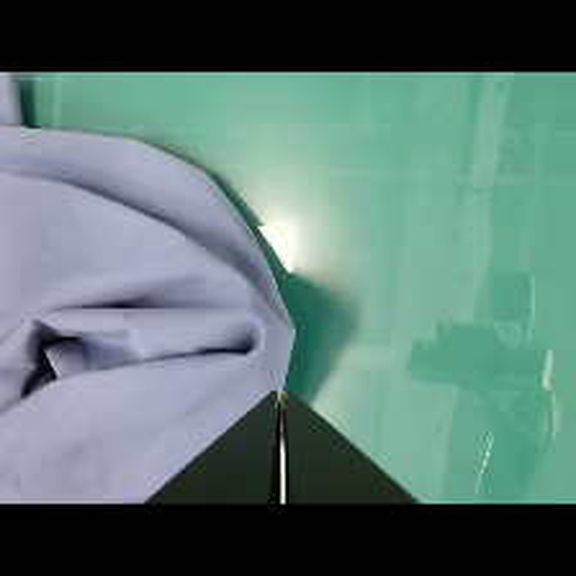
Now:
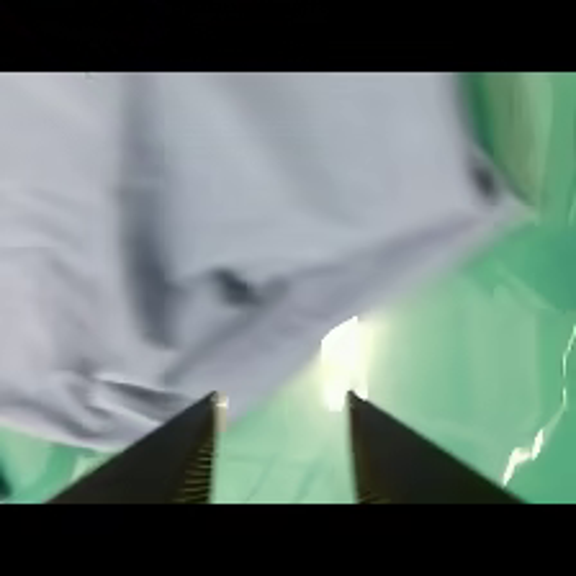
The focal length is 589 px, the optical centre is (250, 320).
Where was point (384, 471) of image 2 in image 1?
on the gripper
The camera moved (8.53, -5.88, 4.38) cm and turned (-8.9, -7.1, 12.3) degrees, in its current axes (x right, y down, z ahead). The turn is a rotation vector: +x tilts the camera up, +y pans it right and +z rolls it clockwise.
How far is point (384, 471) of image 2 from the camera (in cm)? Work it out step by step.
Same point in image 1: it moves with the camera, so can't triangulate
Estimated depth ≈ 13.0 cm
